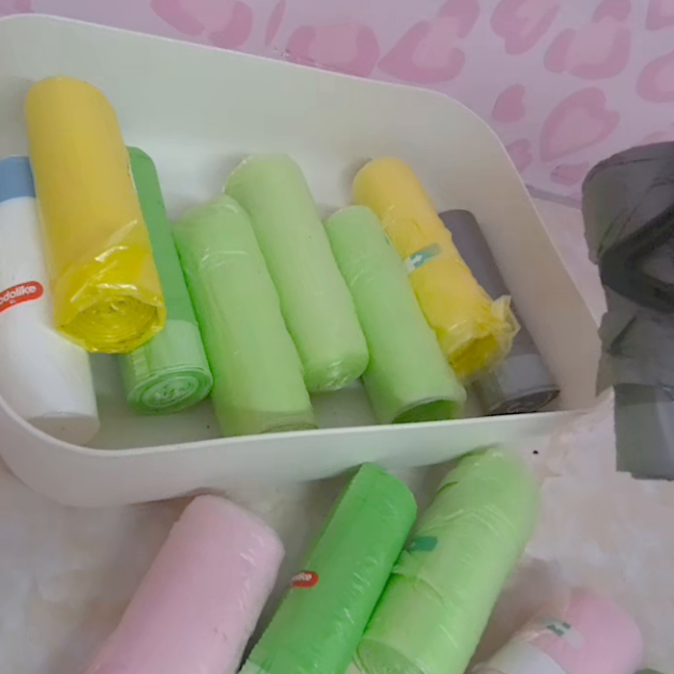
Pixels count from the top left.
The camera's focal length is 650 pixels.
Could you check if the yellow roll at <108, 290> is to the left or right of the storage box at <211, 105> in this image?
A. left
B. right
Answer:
A. left
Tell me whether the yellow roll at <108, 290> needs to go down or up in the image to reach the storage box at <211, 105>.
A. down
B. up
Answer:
B. up
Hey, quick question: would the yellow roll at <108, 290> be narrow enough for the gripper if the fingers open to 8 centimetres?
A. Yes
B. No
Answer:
A. Yes
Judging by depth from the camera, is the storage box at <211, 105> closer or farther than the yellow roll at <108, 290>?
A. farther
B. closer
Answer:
A. farther
